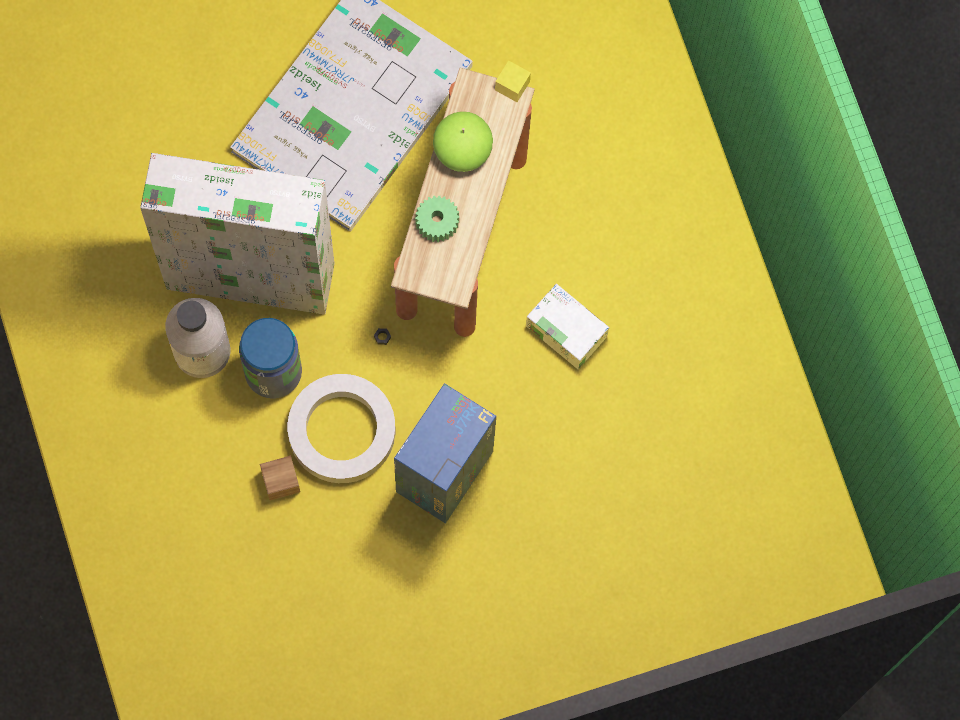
Operator: So how far is the cube located at (280, 478) from the box located at (567, 326) in m?
Robot: Approx. 0.35m
Operator: Tell me how far it is between the surface at (75, 135) and the surface at (253, 266). (in m)
Robot: Approx. 0.32m
Operator: So how far is the surface at (343, 92) from the surface at (216, 222) in m?
Robot: Approx. 0.37m
Operator: camera to the cube located at (280, 478) distance pls
(in m)
Robot: Approx. 2.97m
Operator: The surface at (450, 609) and the surface at (412, 563): distance in m?
Robot: Approx. 0.06m
Operator: how far away is the box located at (567, 326) from the camera in this shot
(in m)
Robot: Approx. 3.02m
Operator: What's the camera's distance to the surface at (450, 609) in m?
Robot: Approx. 2.97m
